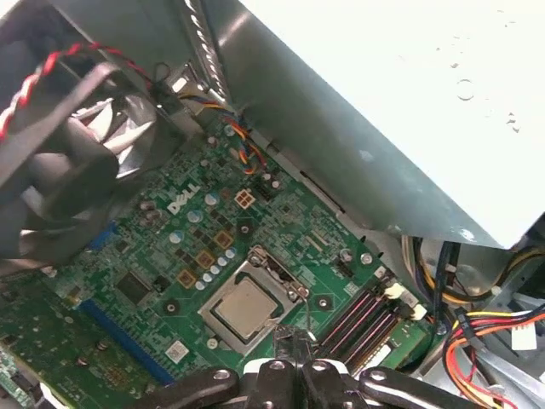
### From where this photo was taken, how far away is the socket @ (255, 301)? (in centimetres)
23.2 centimetres.

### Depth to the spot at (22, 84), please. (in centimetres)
9.9 centimetres.

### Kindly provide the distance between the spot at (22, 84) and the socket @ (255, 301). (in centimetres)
17.8 centimetres.

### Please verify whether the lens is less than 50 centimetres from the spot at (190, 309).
Yes.

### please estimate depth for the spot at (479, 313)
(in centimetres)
20.8 centimetres.

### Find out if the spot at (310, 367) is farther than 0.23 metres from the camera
No.

